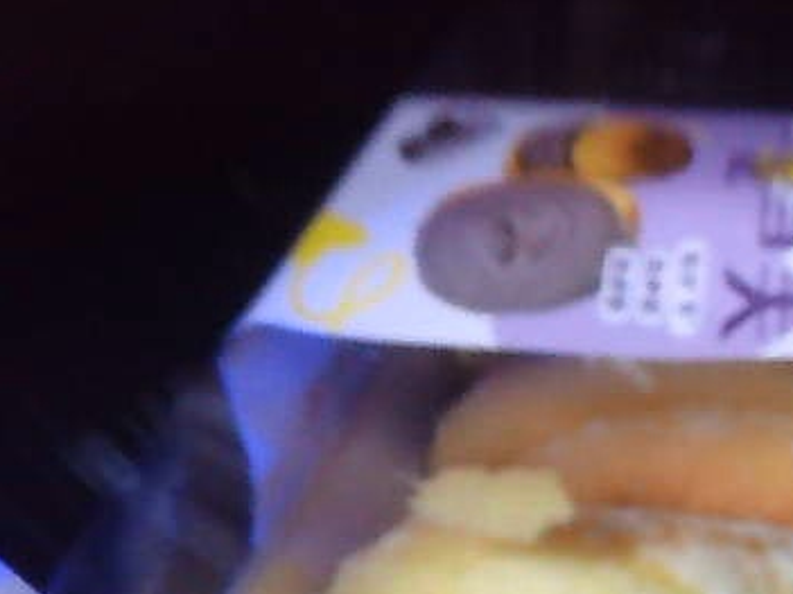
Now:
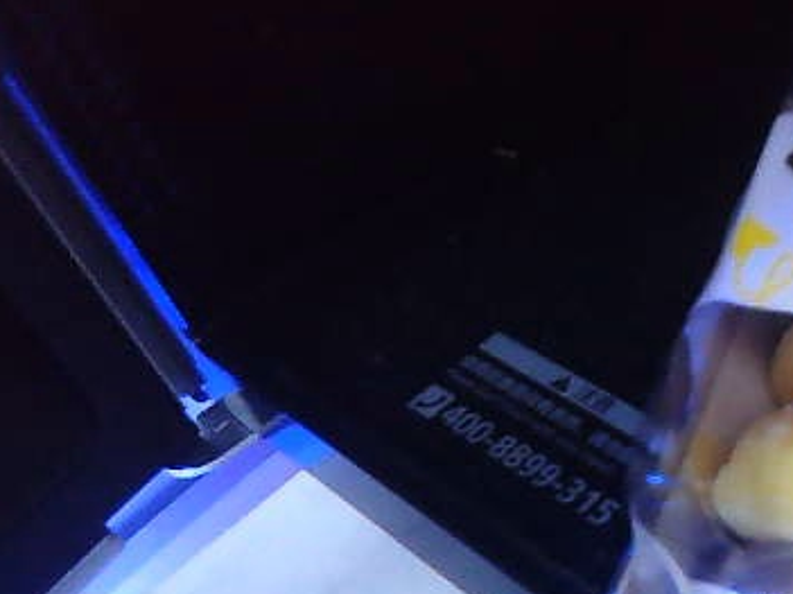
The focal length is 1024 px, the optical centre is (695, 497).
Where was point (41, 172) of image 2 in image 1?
out of view
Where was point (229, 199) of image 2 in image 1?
out of view
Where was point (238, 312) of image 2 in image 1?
out of view
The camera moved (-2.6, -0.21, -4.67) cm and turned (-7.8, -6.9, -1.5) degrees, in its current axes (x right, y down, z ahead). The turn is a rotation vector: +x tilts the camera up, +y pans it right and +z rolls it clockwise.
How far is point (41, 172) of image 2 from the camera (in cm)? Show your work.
Match in image 1: out of view, so can't triangulate
Estimated depth ≈ 20.4 cm
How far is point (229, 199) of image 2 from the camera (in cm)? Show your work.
Match in image 1: out of view, so can't triangulate
Estimated depth ≈ 23.7 cm
